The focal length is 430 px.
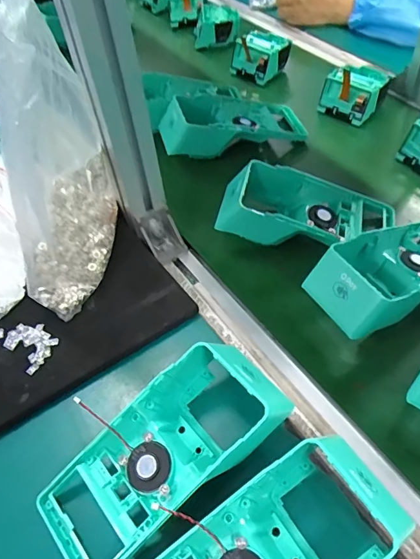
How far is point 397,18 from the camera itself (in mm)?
746

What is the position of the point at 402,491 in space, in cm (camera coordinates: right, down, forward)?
(14.1, 15.6, 29.2)

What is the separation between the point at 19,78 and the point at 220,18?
2.038 feet

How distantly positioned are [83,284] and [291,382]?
217 mm

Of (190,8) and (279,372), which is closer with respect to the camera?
(279,372)

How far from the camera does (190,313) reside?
1.332 ft

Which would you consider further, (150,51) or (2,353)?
(150,51)

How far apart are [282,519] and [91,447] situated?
147mm

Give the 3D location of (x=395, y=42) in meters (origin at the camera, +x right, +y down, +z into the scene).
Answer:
(0.318, -0.399, 0.771)

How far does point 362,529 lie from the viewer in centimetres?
27.7

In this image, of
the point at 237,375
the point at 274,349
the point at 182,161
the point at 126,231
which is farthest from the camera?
the point at 182,161

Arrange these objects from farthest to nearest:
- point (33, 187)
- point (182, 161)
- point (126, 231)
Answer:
point (182, 161), point (126, 231), point (33, 187)

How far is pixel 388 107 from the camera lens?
640 millimetres

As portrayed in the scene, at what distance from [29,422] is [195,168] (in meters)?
0.385

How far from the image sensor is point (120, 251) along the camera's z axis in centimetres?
46.1

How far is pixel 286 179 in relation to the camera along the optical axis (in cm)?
49.0

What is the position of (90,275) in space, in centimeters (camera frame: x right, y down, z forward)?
(-11.8, -0.2, 42.6)

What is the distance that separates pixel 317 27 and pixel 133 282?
0.662 metres

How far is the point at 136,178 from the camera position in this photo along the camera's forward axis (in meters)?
0.437

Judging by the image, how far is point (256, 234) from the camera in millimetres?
456

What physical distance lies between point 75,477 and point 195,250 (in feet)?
0.861

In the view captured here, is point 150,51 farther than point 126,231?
Yes

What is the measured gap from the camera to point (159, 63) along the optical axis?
926 millimetres
